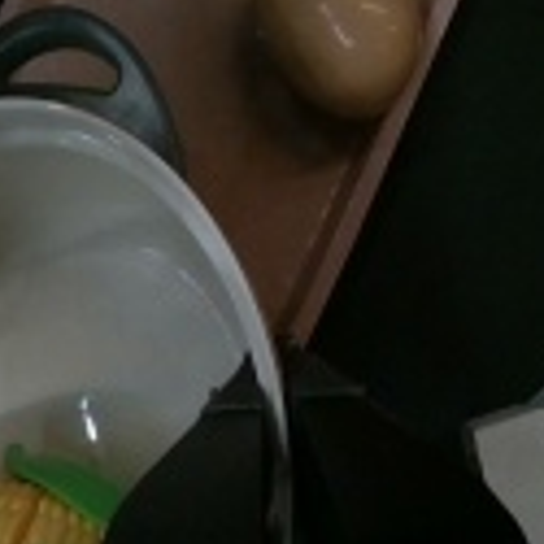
Prompt: Range to the surface at <437, 2> in mm? Roughly is fine.
Response: 245 millimeters

Prompt: Find the distance between the surface at <372, 328> and the camera. I need it in mm. Roughly is fine.
Response: 250 millimeters

Prompt: Depth to the surface at <258, 171>, please. I need it in mm. Roughly is fine.
Response: 260 millimeters

Prompt: How far is the surface at <463, 332> from where the picture was taken in mm? Roughly is fine.
Response: 246 millimeters

